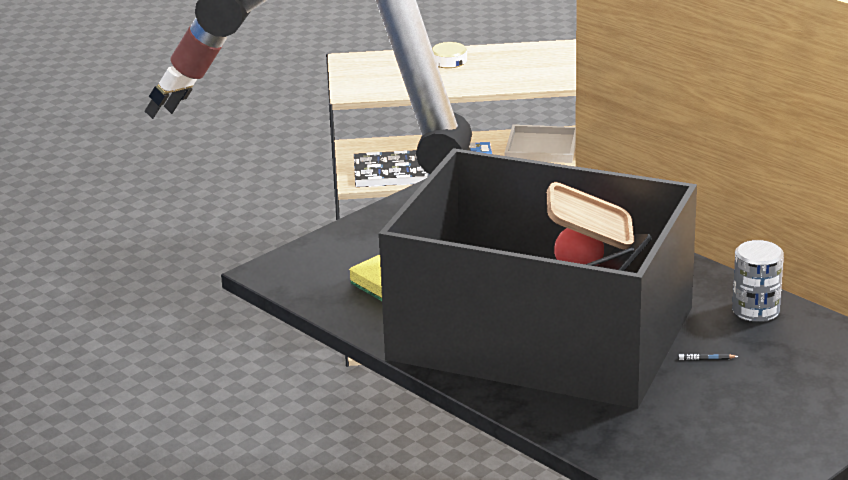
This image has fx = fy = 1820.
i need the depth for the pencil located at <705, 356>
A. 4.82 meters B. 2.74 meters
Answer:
B
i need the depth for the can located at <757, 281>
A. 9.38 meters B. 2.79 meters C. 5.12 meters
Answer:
B
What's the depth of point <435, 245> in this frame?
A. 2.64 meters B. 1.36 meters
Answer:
A
